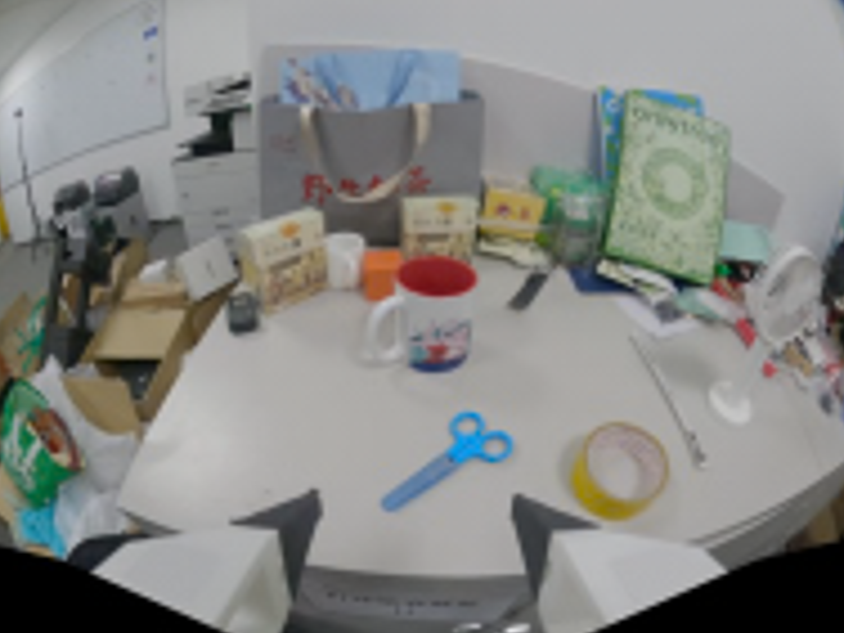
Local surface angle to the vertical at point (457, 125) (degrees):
5
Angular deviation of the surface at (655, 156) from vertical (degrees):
24
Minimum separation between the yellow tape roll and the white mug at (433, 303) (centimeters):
15
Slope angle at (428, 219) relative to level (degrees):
89
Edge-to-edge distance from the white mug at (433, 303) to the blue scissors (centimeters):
6
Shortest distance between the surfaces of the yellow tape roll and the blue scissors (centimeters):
6
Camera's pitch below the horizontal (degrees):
36
